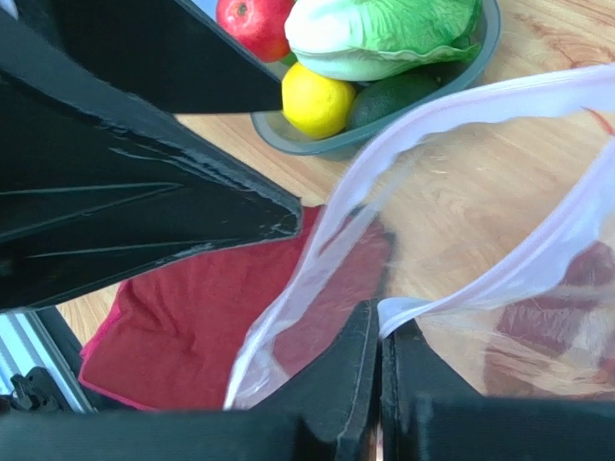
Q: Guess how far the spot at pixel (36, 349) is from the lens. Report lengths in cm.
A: 67
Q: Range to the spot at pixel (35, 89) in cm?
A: 10
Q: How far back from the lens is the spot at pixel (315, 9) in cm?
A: 48
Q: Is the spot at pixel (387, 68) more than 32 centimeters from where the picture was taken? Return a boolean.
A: True
